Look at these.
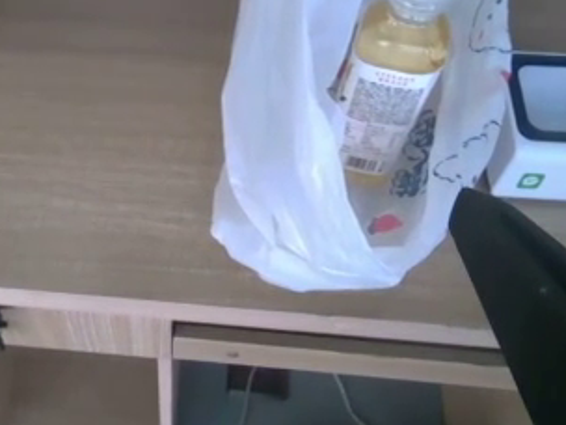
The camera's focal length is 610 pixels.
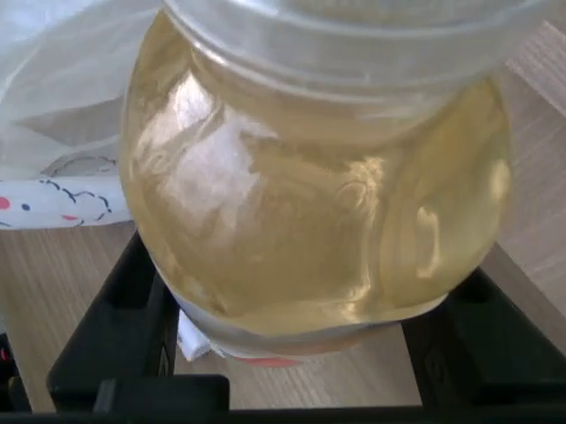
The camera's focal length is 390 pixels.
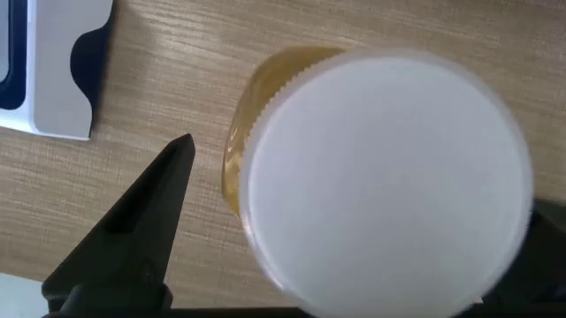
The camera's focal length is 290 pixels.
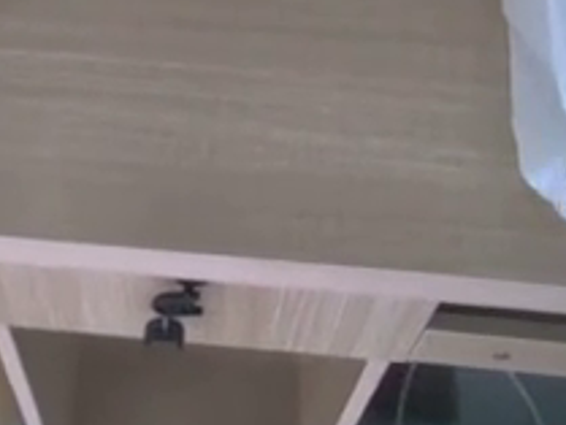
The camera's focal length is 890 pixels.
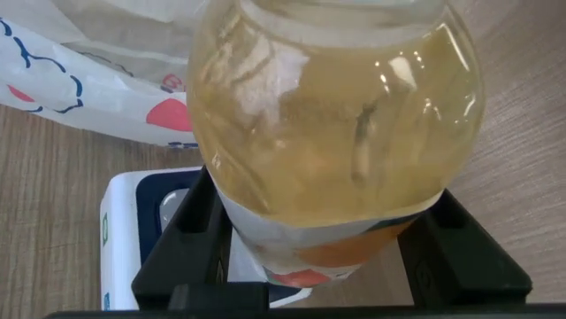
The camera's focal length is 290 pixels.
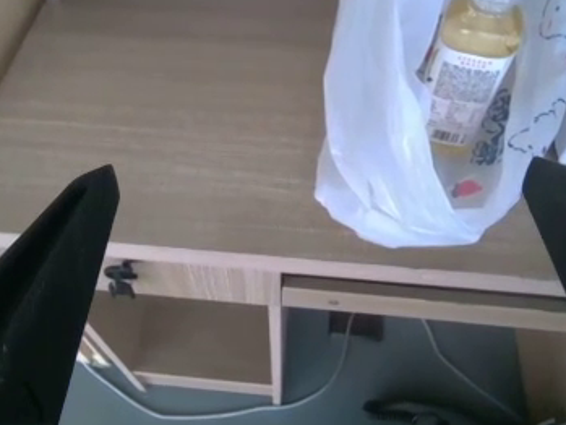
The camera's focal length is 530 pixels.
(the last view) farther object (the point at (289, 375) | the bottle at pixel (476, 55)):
The point at (289, 375)
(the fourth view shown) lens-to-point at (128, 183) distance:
18.2 inches
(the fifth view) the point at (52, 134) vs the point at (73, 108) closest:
The point at (73, 108)
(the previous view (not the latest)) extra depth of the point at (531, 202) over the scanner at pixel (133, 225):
2.9 inches
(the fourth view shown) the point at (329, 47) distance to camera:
21.1 inches
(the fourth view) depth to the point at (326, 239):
18.1 inches
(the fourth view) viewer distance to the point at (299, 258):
17.7 inches
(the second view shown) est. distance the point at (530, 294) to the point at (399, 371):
6.4 inches
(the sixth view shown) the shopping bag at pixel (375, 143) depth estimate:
14.7 inches
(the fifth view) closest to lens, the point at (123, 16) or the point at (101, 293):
The point at (101, 293)
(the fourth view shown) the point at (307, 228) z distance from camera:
18.2 inches
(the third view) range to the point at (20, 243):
8.2 inches
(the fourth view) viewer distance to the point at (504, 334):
21.9 inches
